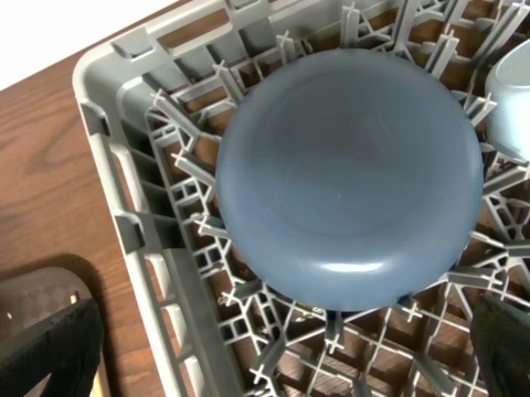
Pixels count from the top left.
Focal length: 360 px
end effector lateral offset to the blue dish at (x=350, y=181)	right: 3.7 cm
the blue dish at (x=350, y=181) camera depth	22.5 cm
